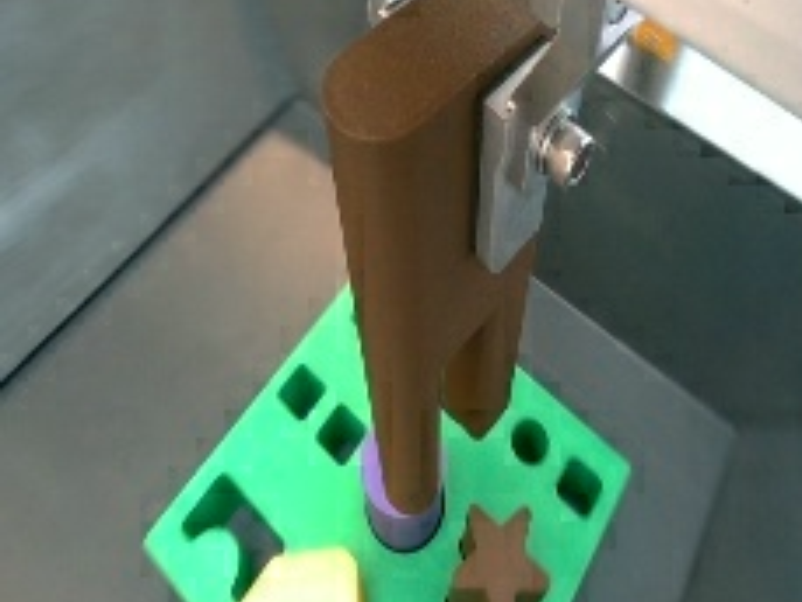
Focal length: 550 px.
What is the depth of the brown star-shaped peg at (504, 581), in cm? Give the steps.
Physical size: about 4.6 cm
Edges: (461, 570), (546, 592)
Apparent size = sqrt((546 - 461)^2 + (592 - 570)^2) = 88 px
Distance = focal length * physical size / apparent size = 550 * 4.6 / 88 = 28.8 cm
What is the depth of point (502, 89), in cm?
11.3
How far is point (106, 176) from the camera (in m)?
0.481
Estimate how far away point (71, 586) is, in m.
0.377
